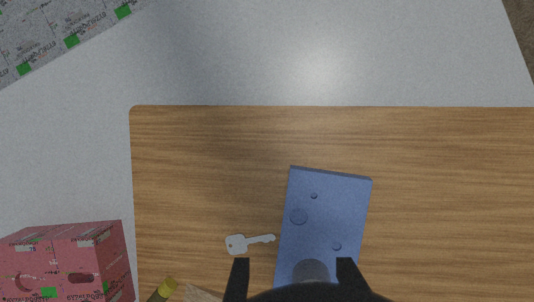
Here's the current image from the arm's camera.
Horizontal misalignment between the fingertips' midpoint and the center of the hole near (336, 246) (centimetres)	6.7 cm
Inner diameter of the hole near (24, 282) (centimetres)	2.1 cm
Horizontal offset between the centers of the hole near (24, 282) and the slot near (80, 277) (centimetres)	6.1 cm
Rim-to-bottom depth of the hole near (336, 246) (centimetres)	0.4 cm
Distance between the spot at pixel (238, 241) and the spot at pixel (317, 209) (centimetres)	9.1 cm
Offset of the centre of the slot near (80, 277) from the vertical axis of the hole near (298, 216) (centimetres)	21.8 cm
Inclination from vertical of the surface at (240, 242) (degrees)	90 degrees
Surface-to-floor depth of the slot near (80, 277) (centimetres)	1.6 cm
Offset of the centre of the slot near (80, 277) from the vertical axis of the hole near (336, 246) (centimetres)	24.8 cm
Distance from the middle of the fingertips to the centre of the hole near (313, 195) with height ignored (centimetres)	1.8 cm
